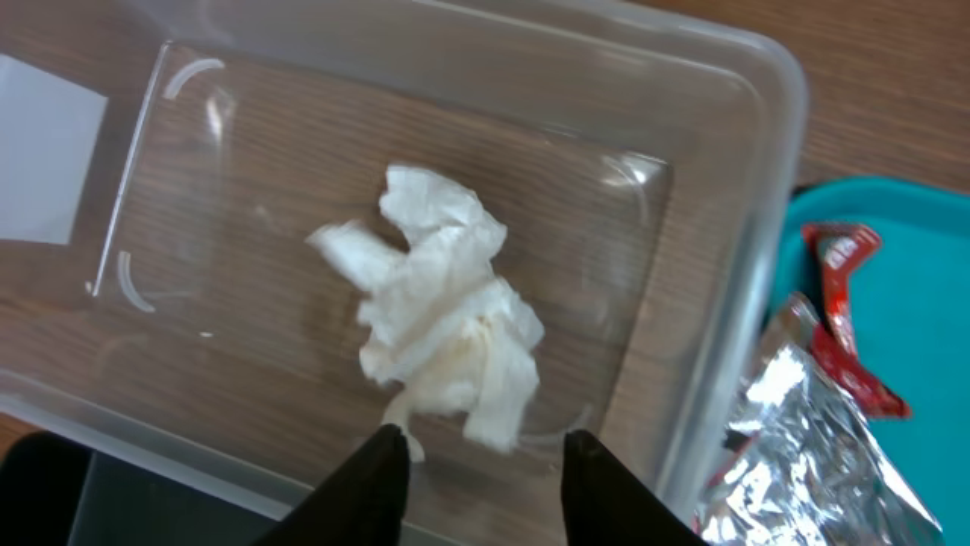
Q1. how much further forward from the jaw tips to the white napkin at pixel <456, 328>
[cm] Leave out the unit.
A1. 9.9

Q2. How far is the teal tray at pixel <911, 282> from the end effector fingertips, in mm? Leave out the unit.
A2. 233

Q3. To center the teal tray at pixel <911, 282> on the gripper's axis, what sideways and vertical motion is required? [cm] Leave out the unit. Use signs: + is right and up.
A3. 19.3, -2.8

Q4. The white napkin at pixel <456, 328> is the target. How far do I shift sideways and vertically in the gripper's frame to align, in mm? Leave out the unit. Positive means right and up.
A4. -12, -35

